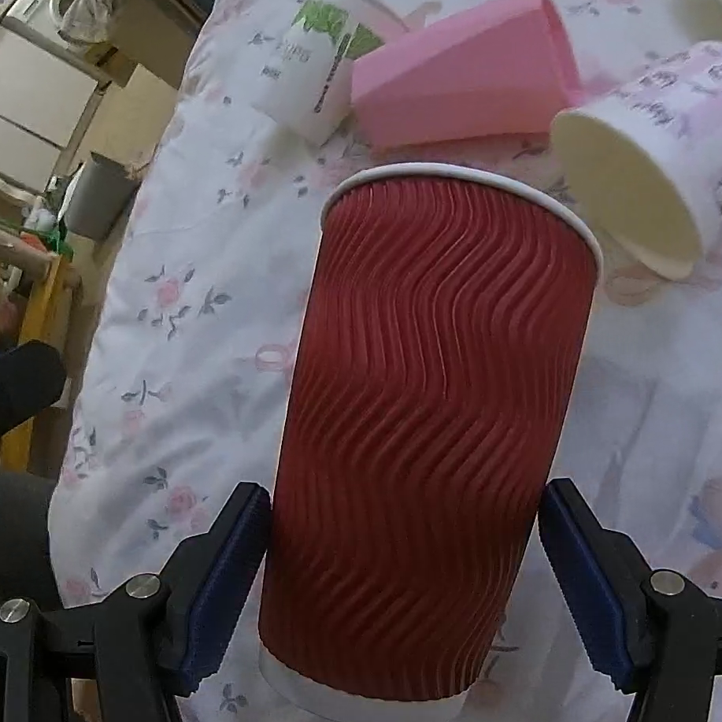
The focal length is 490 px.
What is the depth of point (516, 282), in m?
0.101
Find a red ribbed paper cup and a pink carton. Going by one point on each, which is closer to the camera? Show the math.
Red ribbed paper cup: at (452, 293), depth ≈ 9.9 cm
Pink carton: at (491, 69), depth ≈ 15.9 cm
Compare the depths: 9.9 < 15.9
Answer: red ribbed paper cup
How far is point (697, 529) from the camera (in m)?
0.132
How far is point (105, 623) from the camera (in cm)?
6.2
